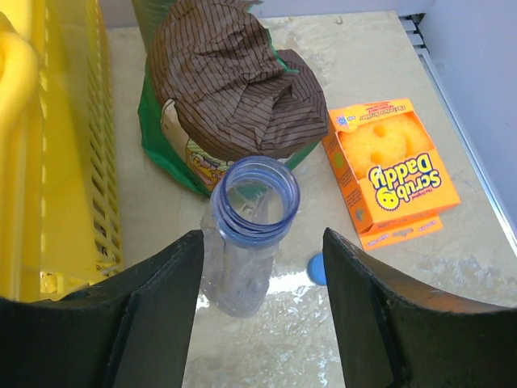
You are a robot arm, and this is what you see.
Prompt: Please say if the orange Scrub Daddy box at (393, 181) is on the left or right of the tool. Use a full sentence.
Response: Relative to my fingers, the orange Scrub Daddy box is on my right.

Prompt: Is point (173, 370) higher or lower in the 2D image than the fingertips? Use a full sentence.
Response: In the 2D image, point (173, 370) appears lower than the fingertips.

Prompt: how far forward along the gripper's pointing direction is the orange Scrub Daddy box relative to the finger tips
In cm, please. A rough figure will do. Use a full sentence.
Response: The forward offset of the orange Scrub Daddy box from the gripper's fingertips along the tool axis is 14 centimeters.

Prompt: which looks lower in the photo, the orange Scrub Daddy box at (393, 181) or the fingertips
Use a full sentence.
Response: In the photo, the fingertips appear lower than the orange Scrub Daddy box at (393, 181).

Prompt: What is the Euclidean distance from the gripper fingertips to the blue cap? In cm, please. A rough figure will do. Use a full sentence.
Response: The Euclidean distance from the gripper fingertips to the blue cap is 18 centimeters.

